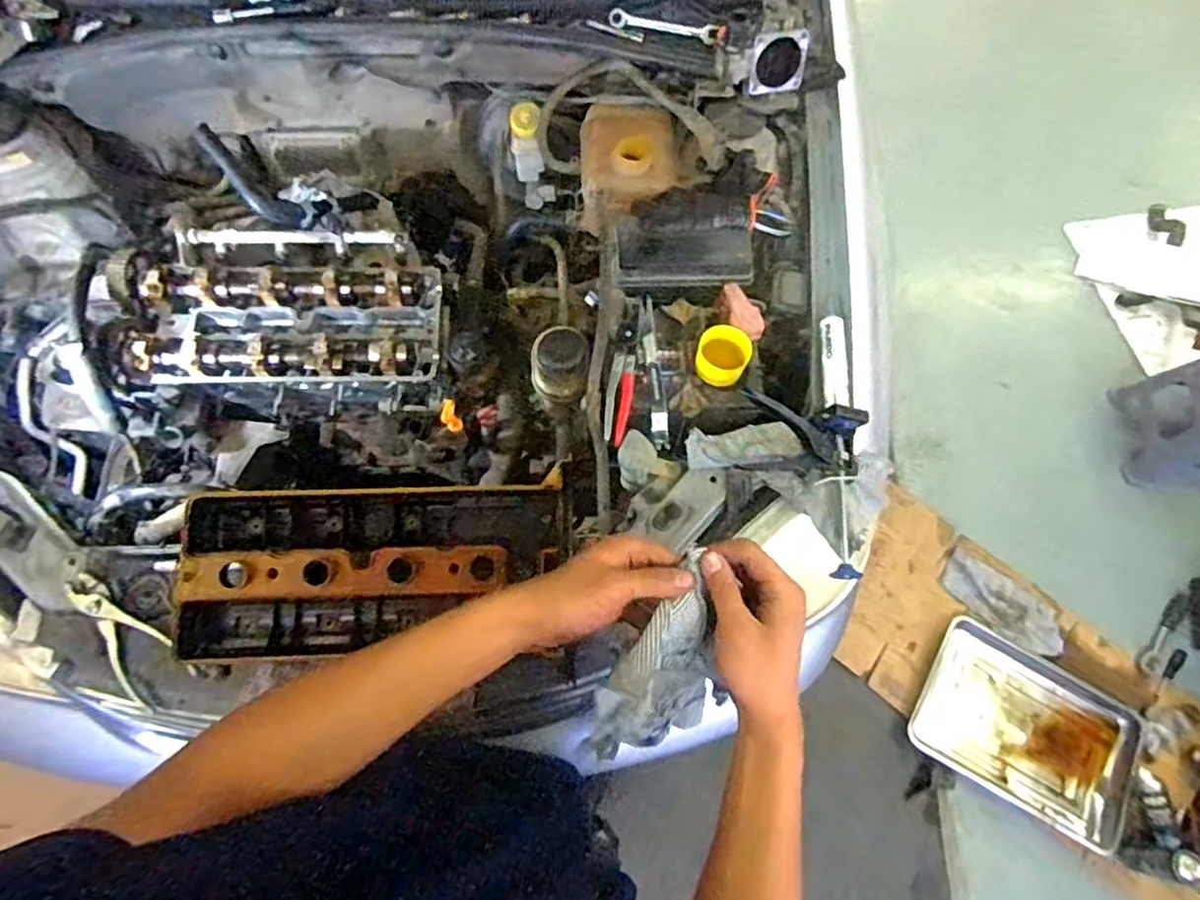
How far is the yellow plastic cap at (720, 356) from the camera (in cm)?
89.2
